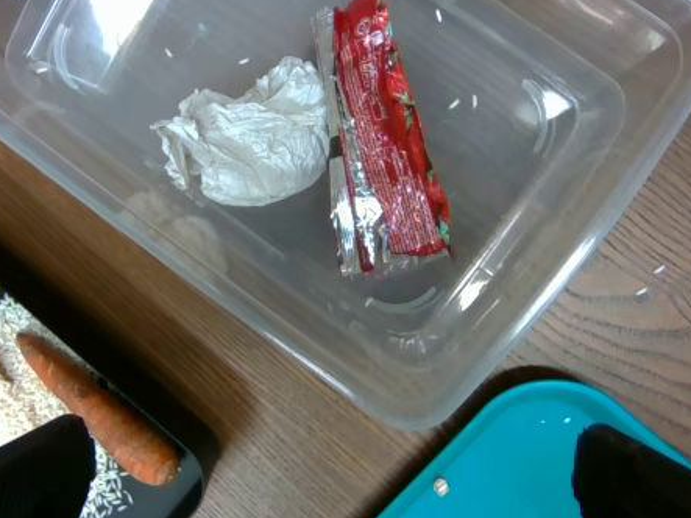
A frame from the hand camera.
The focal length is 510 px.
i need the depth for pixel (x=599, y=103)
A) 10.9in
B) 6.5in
A

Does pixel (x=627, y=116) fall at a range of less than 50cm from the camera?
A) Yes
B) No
A

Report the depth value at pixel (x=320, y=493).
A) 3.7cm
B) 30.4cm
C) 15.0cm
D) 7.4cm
B

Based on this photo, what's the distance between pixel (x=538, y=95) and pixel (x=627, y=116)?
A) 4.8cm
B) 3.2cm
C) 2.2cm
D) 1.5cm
A

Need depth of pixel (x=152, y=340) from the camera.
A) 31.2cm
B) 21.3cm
A

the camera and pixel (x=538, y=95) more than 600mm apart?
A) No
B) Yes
A

